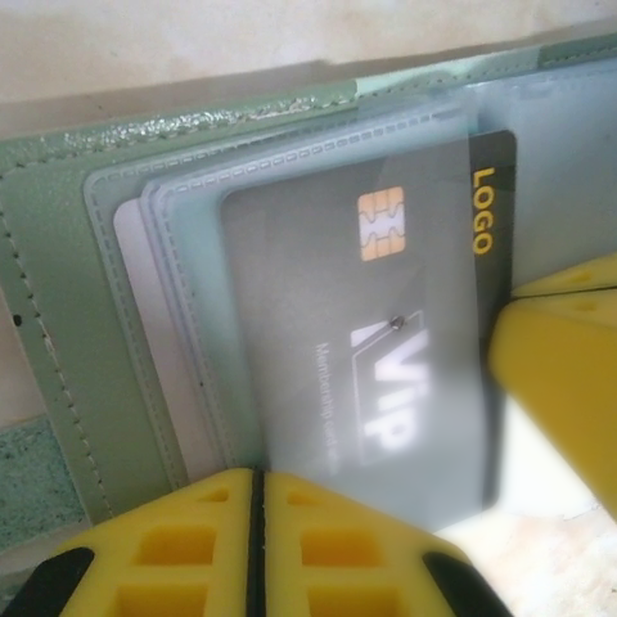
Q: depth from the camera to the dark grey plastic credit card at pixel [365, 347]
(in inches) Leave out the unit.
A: 3.5
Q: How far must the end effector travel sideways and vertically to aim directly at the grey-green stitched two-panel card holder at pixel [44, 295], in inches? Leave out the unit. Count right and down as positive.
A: [-1.2, -1.7]
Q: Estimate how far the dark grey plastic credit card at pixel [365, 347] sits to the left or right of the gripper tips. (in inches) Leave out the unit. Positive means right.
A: 0.7
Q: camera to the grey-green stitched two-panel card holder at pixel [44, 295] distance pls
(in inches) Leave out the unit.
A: 2.8
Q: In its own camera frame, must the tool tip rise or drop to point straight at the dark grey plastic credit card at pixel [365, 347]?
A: up
